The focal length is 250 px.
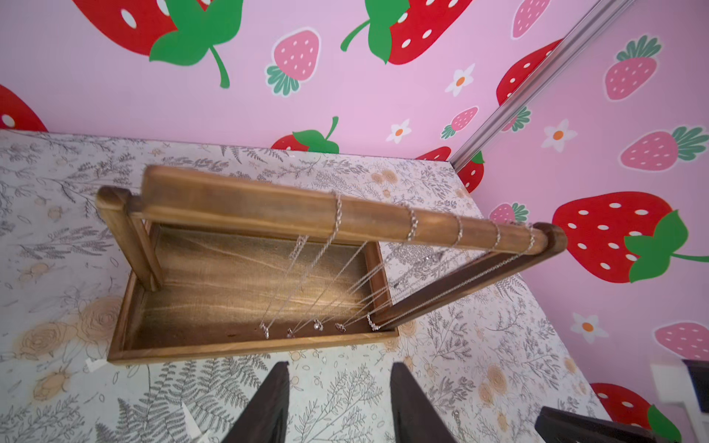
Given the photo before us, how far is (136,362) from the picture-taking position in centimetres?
22.0

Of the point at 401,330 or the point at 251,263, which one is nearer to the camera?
the point at 251,263

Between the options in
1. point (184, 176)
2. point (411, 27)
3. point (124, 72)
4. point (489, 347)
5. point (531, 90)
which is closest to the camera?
point (184, 176)

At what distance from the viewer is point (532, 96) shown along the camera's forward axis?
559 millimetres

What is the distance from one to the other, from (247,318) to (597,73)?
0.728 metres

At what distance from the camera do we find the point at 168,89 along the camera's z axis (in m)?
0.328

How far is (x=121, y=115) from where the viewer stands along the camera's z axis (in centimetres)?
33.2

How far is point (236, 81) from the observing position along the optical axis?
13.81 inches

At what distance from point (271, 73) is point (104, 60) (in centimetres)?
18.6

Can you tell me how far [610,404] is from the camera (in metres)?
0.506

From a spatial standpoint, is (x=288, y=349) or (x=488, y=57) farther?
(x=488, y=57)

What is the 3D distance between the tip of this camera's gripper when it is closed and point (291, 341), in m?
0.191

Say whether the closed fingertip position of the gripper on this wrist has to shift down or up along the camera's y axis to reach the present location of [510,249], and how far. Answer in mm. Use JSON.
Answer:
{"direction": "up", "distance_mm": 39}

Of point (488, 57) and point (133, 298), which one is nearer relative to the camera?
point (133, 298)

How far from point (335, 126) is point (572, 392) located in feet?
2.094

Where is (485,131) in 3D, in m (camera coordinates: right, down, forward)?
(0.359, -0.236, 0.636)

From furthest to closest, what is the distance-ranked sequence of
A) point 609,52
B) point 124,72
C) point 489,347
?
point 609,52
point 489,347
point 124,72

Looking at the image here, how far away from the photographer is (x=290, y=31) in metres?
0.324

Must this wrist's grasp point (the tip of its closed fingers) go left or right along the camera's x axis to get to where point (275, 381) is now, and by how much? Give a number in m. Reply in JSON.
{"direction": "left", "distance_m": 0.023}

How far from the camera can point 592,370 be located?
1.723 ft

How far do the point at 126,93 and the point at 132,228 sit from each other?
0.246 metres

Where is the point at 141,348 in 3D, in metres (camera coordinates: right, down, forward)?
(-0.199, 0.108, 0.241)

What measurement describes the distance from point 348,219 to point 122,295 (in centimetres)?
28.8

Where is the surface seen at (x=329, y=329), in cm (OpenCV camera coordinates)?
(-2.1, 12.1, 32.2)

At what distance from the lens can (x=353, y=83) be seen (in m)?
0.416

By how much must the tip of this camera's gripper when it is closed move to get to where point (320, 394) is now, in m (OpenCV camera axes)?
(-0.029, 0.127, 0.192)

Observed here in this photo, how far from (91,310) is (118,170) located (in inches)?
6.55
